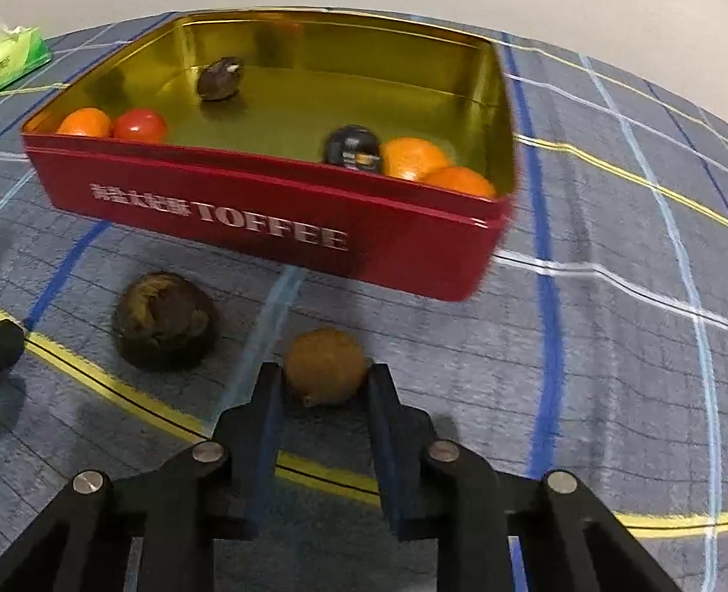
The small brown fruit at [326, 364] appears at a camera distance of 11.2 cm.
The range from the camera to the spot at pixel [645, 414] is 12.7 cm.
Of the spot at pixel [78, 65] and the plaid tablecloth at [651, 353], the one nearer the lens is the plaid tablecloth at [651, 353].
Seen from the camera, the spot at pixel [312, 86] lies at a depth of 24.6 cm.
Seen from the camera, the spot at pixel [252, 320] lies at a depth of 14.1 cm.
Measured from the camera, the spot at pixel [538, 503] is 6.9 cm away.
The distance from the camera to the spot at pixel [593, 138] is 24.6 cm.
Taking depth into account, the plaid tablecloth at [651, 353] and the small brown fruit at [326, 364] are 14.4 cm apart.
